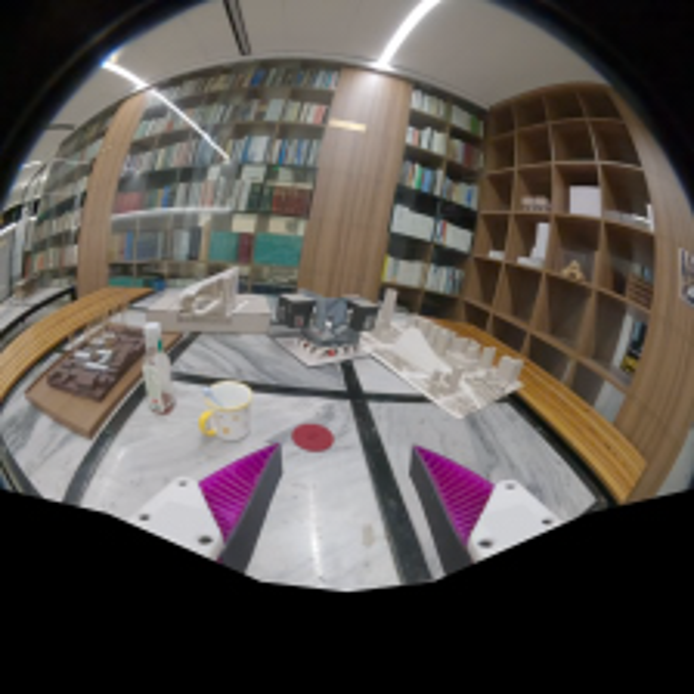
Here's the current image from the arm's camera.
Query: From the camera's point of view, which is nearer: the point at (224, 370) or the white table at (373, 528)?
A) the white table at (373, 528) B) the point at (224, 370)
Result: A
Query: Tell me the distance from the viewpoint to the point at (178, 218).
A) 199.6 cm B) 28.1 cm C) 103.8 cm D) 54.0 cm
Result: A
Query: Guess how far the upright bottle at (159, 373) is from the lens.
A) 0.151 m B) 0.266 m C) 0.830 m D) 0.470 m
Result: D
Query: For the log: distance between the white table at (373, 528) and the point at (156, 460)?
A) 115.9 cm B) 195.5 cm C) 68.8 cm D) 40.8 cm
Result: D
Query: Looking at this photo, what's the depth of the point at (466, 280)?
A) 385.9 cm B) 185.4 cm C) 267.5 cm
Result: C
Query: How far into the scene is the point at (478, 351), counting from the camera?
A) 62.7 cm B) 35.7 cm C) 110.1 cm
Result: C
